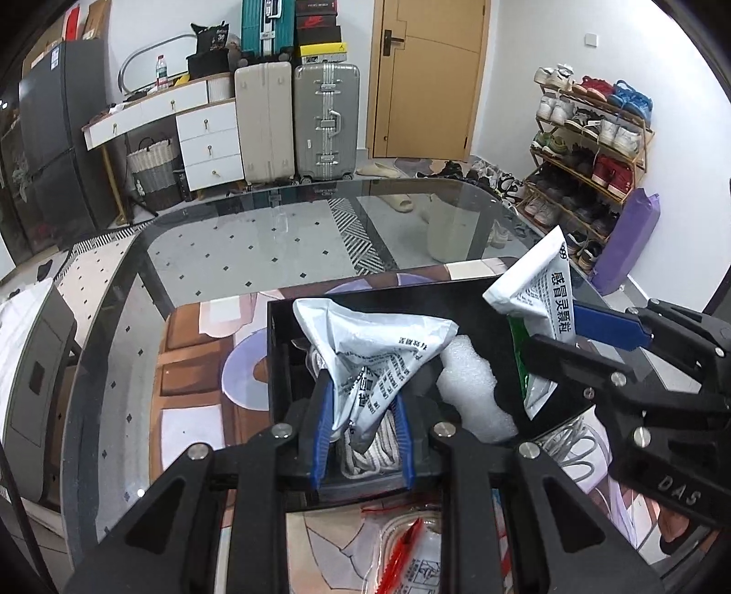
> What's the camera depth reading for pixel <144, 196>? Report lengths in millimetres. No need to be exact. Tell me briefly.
1300 mm from the camera.
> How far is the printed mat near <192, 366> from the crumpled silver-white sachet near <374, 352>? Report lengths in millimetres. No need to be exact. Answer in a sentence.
I'd say 183 mm.
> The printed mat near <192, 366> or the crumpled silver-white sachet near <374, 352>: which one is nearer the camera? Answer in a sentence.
The nearer one is the crumpled silver-white sachet.
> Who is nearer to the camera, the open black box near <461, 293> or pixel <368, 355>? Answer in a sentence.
It's pixel <368, 355>.
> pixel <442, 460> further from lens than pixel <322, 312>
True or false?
False.
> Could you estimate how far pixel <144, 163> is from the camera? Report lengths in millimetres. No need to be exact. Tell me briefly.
Roughly 1110 mm from the viewpoint.
